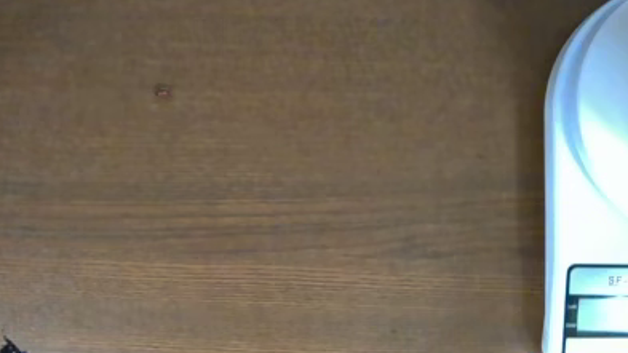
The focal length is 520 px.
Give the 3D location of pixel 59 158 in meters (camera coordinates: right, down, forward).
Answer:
(-0.154, -0.011, 0.305)

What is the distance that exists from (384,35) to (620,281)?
0.20m

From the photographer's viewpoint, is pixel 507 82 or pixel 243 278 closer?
pixel 243 278

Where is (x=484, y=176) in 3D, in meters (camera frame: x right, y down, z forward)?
(0.102, 0.000, 0.320)

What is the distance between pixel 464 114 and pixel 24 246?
0.28m

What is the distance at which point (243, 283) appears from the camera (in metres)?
0.30

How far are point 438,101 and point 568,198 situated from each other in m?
0.09

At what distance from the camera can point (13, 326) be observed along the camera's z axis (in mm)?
292

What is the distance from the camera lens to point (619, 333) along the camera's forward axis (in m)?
0.30

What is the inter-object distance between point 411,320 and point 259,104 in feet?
0.52

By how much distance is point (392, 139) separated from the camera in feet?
1.05

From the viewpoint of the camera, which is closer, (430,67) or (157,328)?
(157,328)

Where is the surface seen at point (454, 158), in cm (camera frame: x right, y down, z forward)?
(8.4, -1.0, 32.0)

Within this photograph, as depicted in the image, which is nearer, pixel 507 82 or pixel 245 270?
pixel 245 270

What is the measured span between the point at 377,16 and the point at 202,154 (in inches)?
5.37

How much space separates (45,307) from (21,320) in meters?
0.02

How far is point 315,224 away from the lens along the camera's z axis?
0.31 m

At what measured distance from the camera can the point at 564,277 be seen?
29.4 cm

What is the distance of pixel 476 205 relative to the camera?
1.041 feet

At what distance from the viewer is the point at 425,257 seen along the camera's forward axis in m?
0.31

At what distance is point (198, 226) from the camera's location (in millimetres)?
306
